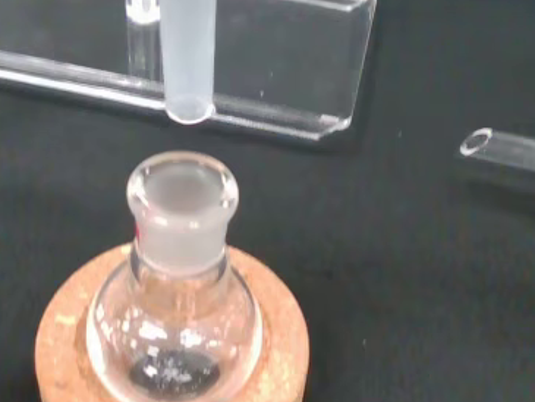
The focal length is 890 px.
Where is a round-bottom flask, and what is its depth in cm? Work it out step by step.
Position in the image: (175, 316)
Endpoints: (117, 267), (258, 310)
Size in pixels = √((258 − 117)² + (310 − 267)²) = 147 px
Physical size ≈ 4.1 cm
Distance = focal length × physical size ÷ size in pixels = 890 × 4.1 ÷ 147 = 24.8 cm
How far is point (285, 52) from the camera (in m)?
0.39
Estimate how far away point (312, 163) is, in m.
0.35
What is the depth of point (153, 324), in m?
0.24
